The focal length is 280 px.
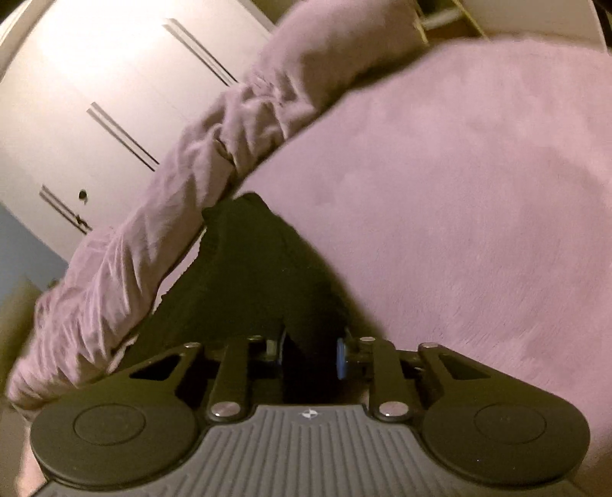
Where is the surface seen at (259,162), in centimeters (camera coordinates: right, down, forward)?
(-9.2, -17.5, 50.2)

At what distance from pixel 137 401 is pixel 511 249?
172mm

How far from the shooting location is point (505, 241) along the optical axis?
13.2 centimetres

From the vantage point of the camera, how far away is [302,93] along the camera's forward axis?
16.36 inches

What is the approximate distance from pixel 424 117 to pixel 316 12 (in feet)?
0.91

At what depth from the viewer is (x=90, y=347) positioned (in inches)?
18.80

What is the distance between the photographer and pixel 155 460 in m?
0.04

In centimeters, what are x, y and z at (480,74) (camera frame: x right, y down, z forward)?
(19.2, -20.4, 22.7)

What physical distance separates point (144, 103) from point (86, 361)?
179.5cm

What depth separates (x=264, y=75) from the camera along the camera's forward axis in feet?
1.46

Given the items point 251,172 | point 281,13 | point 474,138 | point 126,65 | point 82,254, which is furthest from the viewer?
point 281,13

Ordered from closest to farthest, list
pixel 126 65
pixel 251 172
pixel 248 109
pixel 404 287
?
pixel 404 287 → pixel 248 109 → pixel 251 172 → pixel 126 65

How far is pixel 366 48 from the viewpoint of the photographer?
346 millimetres

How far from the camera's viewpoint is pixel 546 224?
116 mm

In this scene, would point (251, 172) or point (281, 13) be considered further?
point (281, 13)

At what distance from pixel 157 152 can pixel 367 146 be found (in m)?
1.97

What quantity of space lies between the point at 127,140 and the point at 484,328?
7.306 feet

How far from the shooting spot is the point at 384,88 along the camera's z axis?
348mm

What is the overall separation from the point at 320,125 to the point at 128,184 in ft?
6.47

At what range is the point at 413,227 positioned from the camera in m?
0.19

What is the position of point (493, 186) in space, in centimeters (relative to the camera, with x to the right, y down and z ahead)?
(12.1, -4.7, 15.5)

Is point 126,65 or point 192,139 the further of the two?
point 126,65

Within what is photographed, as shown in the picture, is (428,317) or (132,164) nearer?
(428,317)
